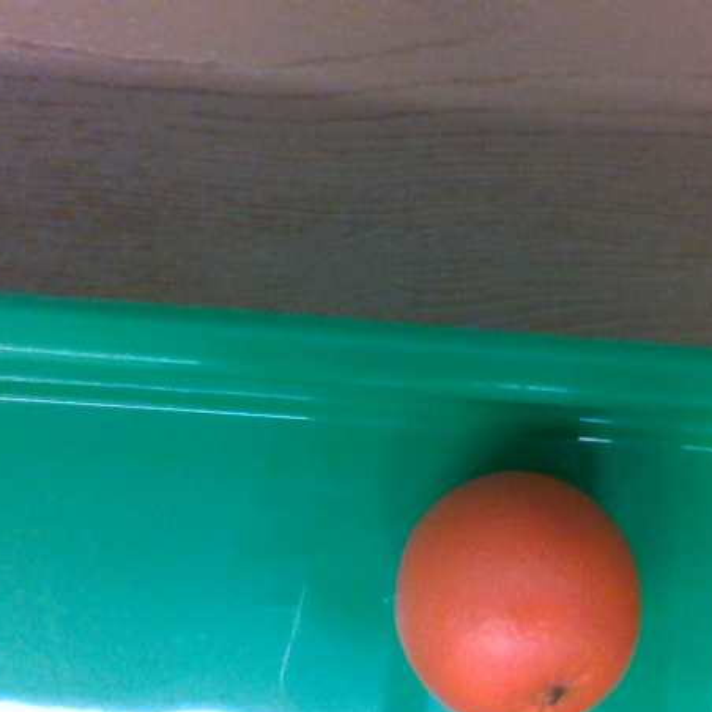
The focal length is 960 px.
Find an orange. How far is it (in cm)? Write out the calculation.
Location: (519, 594)
Edge pixels: (396, 601), (640, 601)
Apparent size = 640 - 396 = 244 px
Real size ~ 6.8 cm
Distance from the camera = focal length * real size / apparent size = 960 * 6.8 / 244 = 26.8 cm
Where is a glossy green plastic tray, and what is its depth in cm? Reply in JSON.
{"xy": [189, 489], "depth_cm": 31.1}
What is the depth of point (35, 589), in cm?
31.0
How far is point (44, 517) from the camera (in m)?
0.308
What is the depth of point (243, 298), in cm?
31.3
